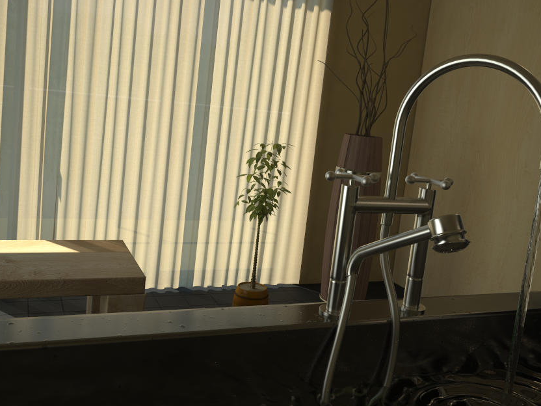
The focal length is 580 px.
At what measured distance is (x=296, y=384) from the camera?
0.96 meters

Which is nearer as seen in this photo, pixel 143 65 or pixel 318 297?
pixel 143 65

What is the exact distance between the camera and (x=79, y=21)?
8.84 ft

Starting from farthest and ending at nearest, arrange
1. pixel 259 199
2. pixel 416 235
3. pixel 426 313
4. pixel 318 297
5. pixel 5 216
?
pixel 318 297 → pixel 5 216 → pixel 259 199 → pixel 426 313 → pixel 416 235

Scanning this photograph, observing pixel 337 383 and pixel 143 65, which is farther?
pixel 143 65

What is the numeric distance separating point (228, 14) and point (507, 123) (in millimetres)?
1550

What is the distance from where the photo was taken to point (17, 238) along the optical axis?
279cm

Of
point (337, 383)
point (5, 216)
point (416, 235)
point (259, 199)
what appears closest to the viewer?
point (416, 235)

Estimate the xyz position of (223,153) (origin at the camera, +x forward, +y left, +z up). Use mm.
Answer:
(3150, 259, 270)

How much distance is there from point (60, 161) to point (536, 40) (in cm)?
240

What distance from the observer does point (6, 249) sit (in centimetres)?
228

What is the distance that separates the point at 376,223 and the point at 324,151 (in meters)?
0.83

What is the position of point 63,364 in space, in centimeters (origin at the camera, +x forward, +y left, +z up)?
(80, 28, -22)

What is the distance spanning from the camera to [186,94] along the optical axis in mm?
2994

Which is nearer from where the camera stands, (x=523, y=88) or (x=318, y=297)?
(x=523, y=88)

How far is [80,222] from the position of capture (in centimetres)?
290

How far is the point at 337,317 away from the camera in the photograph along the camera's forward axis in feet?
3.25

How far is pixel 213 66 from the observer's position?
300cm

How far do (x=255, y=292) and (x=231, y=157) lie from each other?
0.87 meters

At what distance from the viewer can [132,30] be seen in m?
2.82

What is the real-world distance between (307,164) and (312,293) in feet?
2.48

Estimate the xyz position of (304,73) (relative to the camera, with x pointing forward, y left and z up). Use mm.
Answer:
(3216, -192, 730)

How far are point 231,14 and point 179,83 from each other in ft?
1.50
